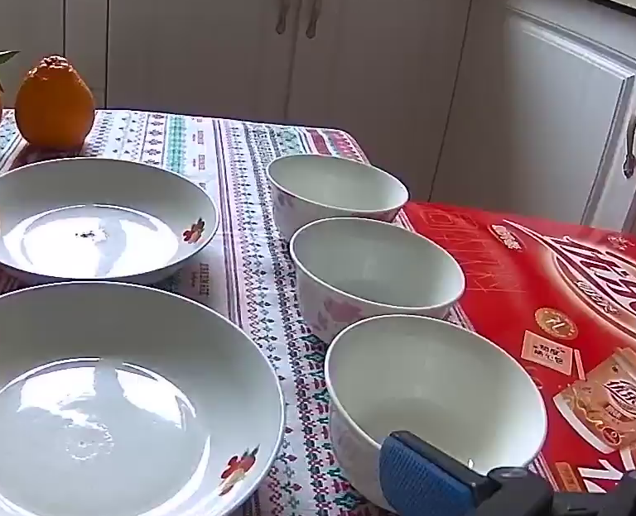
Distance (the spot at pixel (342, 338), the whole red box at (618, 334)) ... 314 millimetres.
the landmark plate at (89, 408) ↔ the spot at pixel (590, 277) distance ... 471 millimetres.
relative depth the spot at pixel (172, 26) wrt the landmark plate at (89, 408) ... 860 millimetres.
